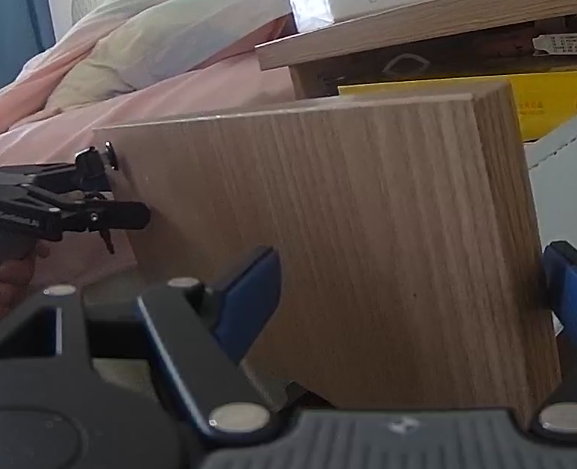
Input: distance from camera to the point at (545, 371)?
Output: approximately 0.127 m
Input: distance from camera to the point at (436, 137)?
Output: approximately 0.116 m
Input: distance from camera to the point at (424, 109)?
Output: approximately 0.115 m
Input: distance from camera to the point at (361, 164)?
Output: approximately 0.140 m
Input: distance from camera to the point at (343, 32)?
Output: approximately 0.397 m
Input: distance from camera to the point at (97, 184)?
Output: approximately 0.409 m
